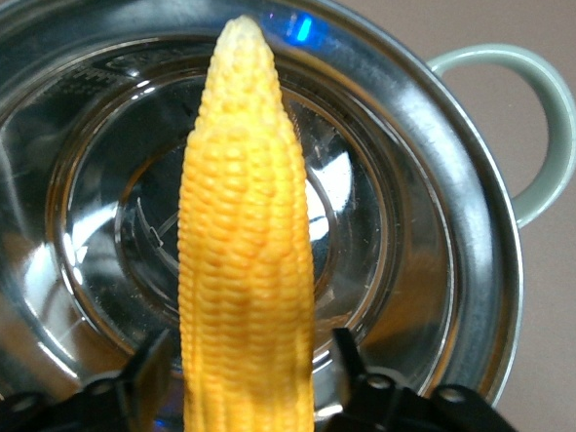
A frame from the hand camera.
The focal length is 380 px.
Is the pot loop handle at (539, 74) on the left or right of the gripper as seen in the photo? Right
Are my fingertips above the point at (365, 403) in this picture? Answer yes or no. Yes
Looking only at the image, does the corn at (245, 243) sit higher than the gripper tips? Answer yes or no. Yes
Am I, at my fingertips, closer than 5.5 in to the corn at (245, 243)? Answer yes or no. Yes
